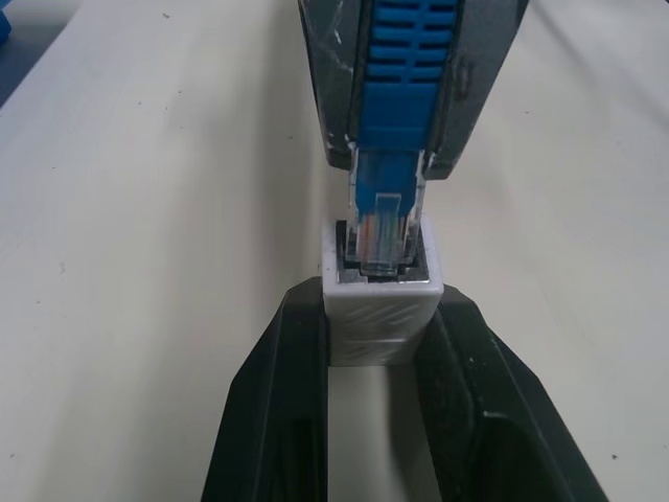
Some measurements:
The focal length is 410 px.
In terms of distance to the camera, between the spot at pixel 60,279 and the spot at pixel 559,47 the larger belongs to the spot at pixel 559,47.
In terms of distance to the camera, between the spot at pixel 376,362 and the spot at pixel 344,119 the larger belongs to the spot at pixel 376,362.
In terms of distance to the camera, between the spot at pixel 480,337 and the spot at pixel 162,180 the larger belongs to the spot at pixel 162,180.
The camera is separated from the spot at pixel 170,167 by 0.132 m.
